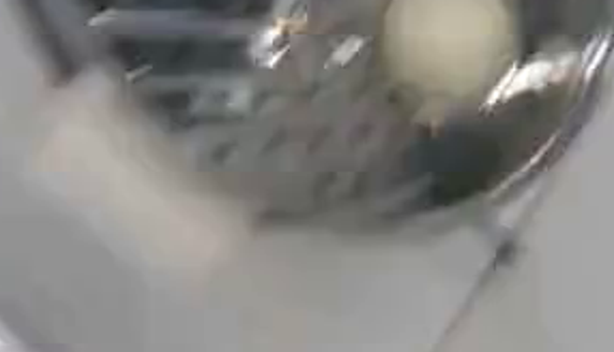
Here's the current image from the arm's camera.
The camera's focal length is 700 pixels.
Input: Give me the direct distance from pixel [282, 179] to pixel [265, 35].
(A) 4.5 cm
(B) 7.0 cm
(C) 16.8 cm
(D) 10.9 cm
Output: (B)
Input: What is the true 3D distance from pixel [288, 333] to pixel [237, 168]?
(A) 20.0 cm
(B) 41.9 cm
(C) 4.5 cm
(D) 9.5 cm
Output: (A)
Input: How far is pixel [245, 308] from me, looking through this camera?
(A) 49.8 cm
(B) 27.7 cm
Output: (A)
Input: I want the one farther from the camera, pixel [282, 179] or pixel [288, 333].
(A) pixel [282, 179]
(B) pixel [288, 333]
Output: (B)
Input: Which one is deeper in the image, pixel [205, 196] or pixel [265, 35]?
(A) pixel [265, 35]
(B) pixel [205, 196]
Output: (A)
